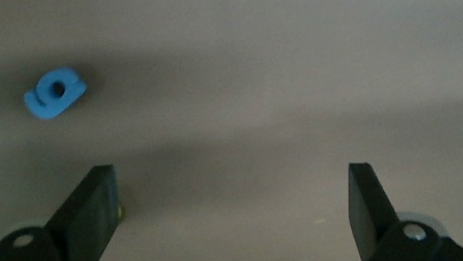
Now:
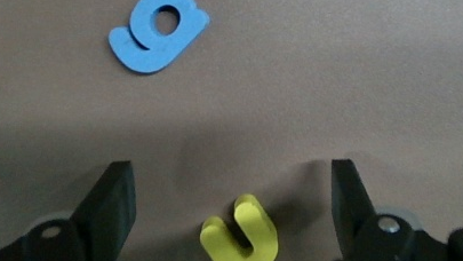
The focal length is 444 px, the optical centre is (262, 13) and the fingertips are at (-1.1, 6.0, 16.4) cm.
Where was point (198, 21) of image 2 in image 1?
[77, 90]
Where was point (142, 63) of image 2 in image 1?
[42, 114]
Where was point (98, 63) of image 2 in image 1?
[19, 110]
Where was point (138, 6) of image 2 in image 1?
[41, 81]
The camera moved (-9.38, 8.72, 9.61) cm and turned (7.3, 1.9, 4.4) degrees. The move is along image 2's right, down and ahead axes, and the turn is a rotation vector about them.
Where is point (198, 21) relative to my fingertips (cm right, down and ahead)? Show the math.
Match in image 1: (77, 90)
Lens distortion: small
With the camera's turn undone = (77, 90) rotated by (-7.3, -1.9, -4.4) degrees = (62, 167)
Parallax in y = 167 - 21 = 146 px
Pixels from centre = 167 - 13 = 154 px
Depth = (focal length * move down - pixels from centre * move ahead) / parallax = (444 * 8.72 - 154 * 9.61) / 146 = (3871.68 - 1479.94) / 146 = 2391.74 / 146 = 16.4 cm
Right of the camera = (x - centre x) * depth / focal length = (198 - 262) * 16.4 / 444 = -2.4 cm
Down from the camera = (y - centre y) * depth / focal length = (21 - 13) * 16.4 / 444 = 0.3 cm
Offset = (right, down, depth) - fingertips = (-2.4, 0.3, 16.4) - (-1.1, 6.0, 16.4) = (-1.3, -5.7, 0.0) cm
Between the fingers? no
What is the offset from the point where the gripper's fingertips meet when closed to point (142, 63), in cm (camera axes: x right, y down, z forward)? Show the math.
Match in image 1: (42, 114)
Lens distortion: small
With the camera's turn undone = (42, 114) rotated by (-7.3, -1.9, -4.4) degrees = (25, 196)
Parallax in y = 196 - 63 = 133 px
Pixels from centre = 196 - 13 = 183 px
Depth = (focal length * move down - pixels from centre * move ahead) / parallax = (444 * 8.72 - 183 * 9.61) / 133 = (3871.68 - 1758.63) / 133 = 2113.05 / 133 = 15.9 cm
Right of the camera = (x - centre x) * depth / focal length = (142 - 262) * 15.9 / 444 = -4.3 cm
Down from the camera = (y - centre y) * depth / focal length = (63 - 13) * 15.9 / 444 = 1.8 cm
Offset = (right, down, depth) - fingertips = (-4.3, 1.8, 15.9) - (-1.1, 6.0, 16.4) = (-3.2, -4.2, -0.5) cm
Between the fingers? no
